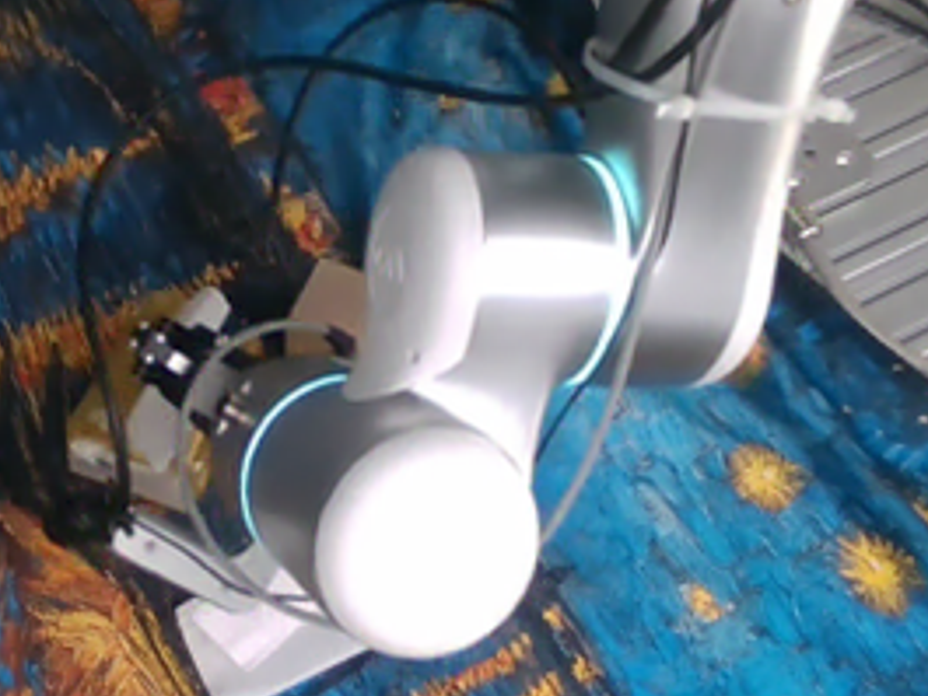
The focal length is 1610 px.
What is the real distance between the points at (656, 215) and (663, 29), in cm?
7.6
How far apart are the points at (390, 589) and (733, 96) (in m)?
0.232
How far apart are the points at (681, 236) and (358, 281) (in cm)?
13.5
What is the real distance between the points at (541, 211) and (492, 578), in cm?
15.2
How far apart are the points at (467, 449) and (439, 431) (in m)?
0.016
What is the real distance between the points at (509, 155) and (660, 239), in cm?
7.1
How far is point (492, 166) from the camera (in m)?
0.655
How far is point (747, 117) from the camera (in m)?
0.631
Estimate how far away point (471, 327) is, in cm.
63.4
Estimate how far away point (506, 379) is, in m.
0.638
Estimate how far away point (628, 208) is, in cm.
66.2
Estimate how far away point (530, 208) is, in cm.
64.7
